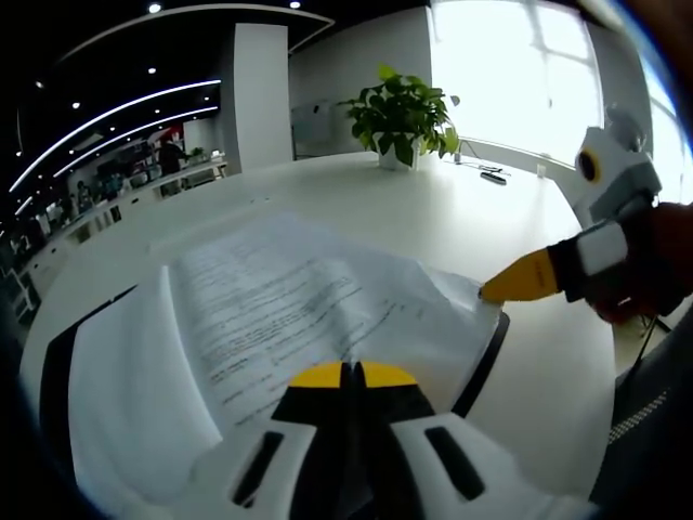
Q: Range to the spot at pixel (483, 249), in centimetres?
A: That's 24.6 centimetres.
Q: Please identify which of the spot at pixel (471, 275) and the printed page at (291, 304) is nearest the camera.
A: The printed page at (291, 304) is closer to the camera.
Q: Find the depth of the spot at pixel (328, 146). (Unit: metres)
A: Estimated at 2.961 metres.
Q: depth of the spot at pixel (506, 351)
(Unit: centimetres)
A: It's roughly 12.5 centimetres from the lens.
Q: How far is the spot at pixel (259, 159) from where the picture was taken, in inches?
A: About 96.2 inches.
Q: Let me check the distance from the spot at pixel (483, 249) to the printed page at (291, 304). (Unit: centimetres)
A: Straight line: 22.8 centimetres.
